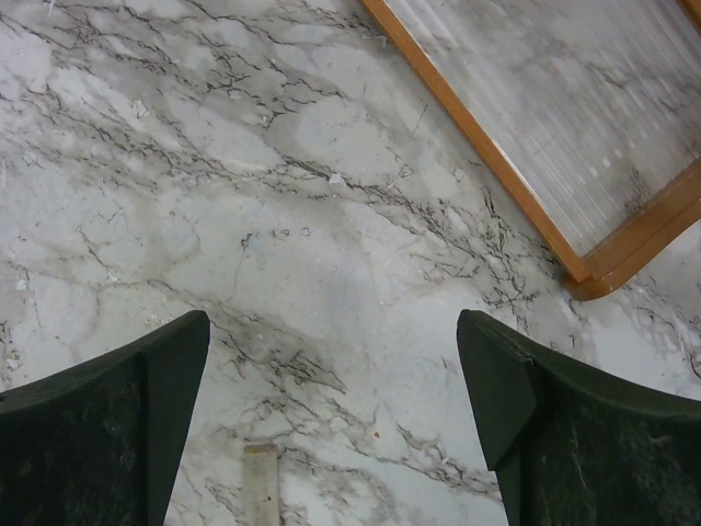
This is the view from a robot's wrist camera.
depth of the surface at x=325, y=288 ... 265mm
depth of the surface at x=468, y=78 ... 271mm
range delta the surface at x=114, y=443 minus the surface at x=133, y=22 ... -163mm
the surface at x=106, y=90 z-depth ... 250mm
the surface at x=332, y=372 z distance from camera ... 266mm
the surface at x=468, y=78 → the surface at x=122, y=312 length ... 256mm
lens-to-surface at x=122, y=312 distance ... 254mm
